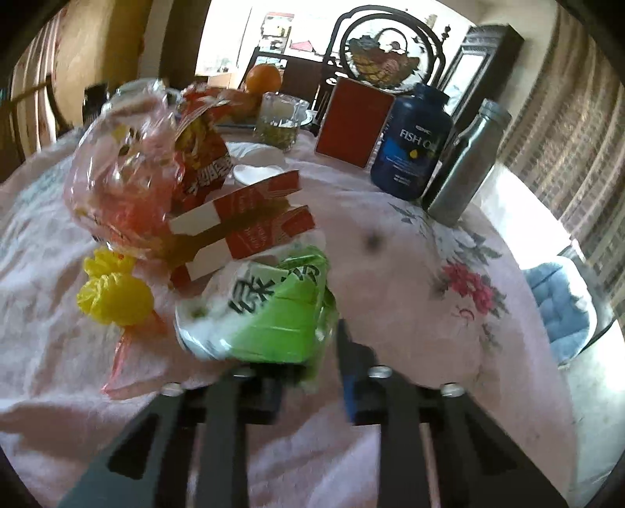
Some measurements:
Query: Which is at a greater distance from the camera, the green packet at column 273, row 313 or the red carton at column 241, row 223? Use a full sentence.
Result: Of the green packet at column 273, row 313 and the red carton at column 241, row 223, the one with the larger depth is the red carton.
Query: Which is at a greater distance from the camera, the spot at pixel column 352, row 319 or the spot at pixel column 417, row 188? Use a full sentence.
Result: Of the spot at pixel column 352, row 319 and the spot at pixel column 417, row 188, the one with the larger depth is the spot at pixel column 417, row 188.
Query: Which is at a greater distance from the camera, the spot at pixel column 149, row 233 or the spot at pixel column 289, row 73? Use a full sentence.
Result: Of the spot at pixel column 149, row 233 and the spot at pixel column 289, row 73, the one with the larger depth is the spot at pixel column 289, row 73.
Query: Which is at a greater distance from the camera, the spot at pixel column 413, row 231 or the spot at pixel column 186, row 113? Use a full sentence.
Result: Of the spot at pixel column 413, row 231 and the spot at pixel column 186, row 113, the one with the larger depth is the spot at pixel column 413, row 231.
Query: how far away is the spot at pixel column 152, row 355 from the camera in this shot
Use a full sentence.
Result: The z-distance from the camera to the spot at pixel column 152, row 355 is 11.4 cm.
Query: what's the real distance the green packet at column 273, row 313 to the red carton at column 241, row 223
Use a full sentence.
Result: The green packet at column 273, row 313 and the red carton at column 241, row 223 sit about 8.8 cm from each other.
